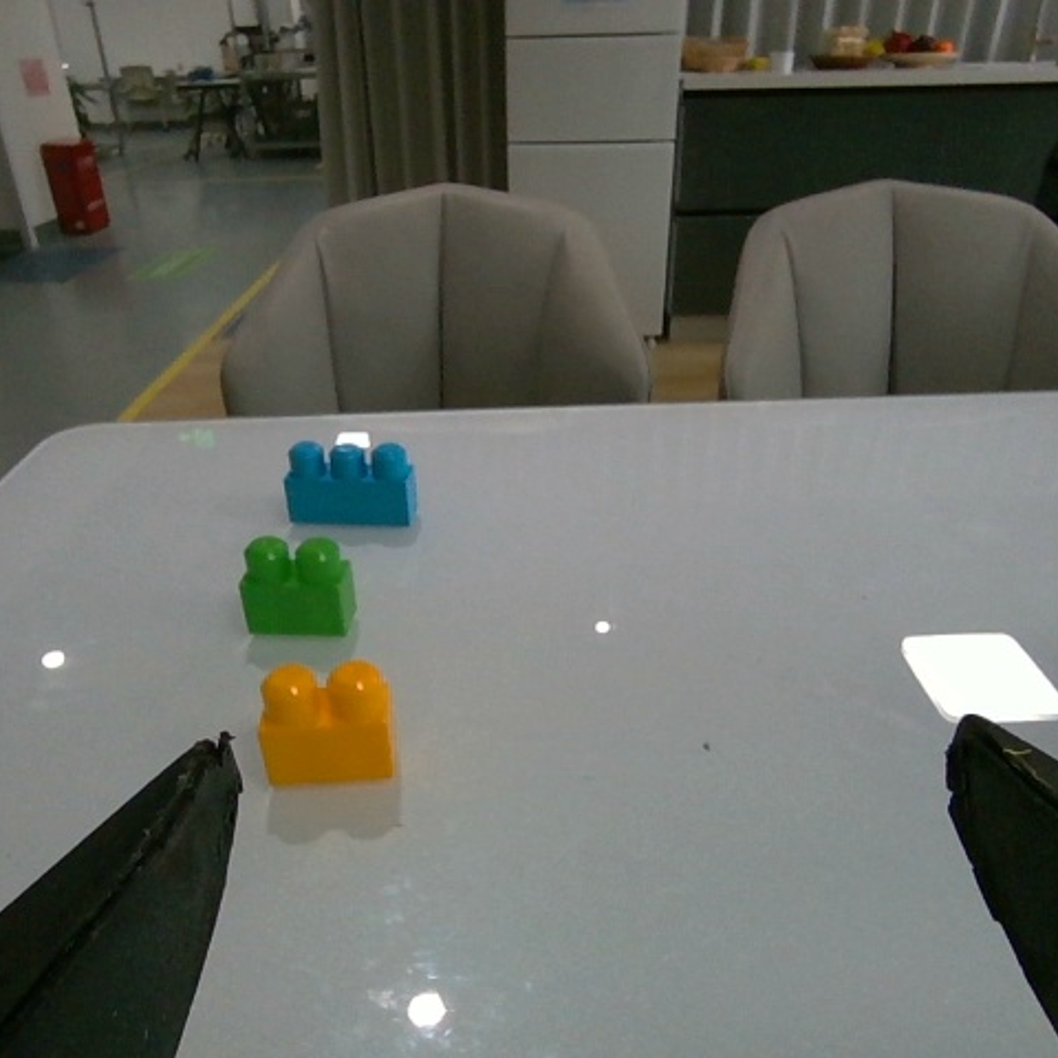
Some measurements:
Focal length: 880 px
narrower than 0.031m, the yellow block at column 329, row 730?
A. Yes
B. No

B.

